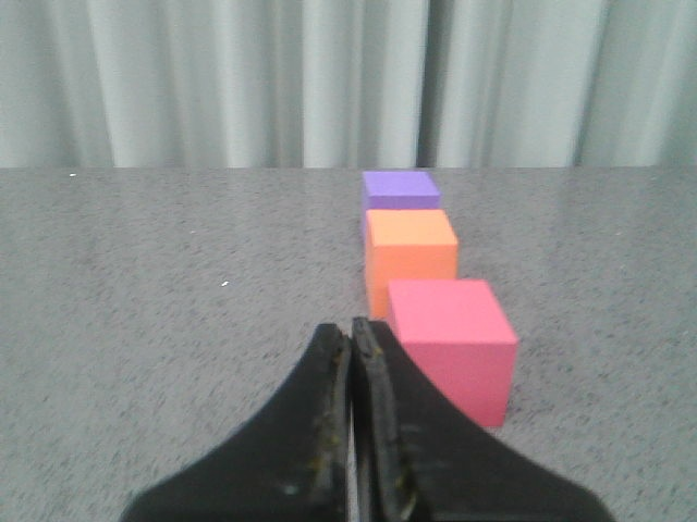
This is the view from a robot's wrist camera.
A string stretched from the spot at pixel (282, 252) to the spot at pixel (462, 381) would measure 9 in.
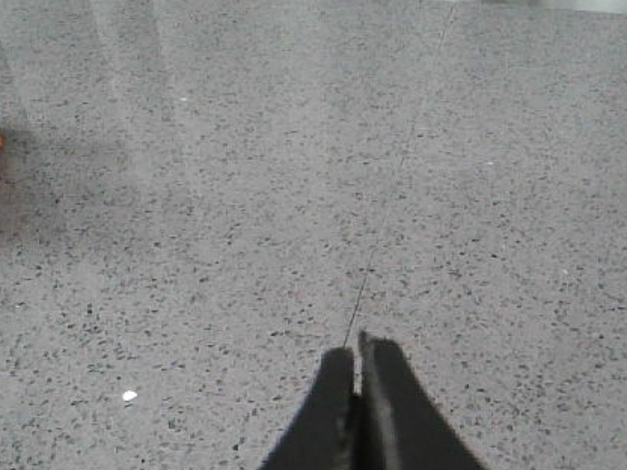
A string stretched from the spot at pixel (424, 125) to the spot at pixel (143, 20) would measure 10 in.
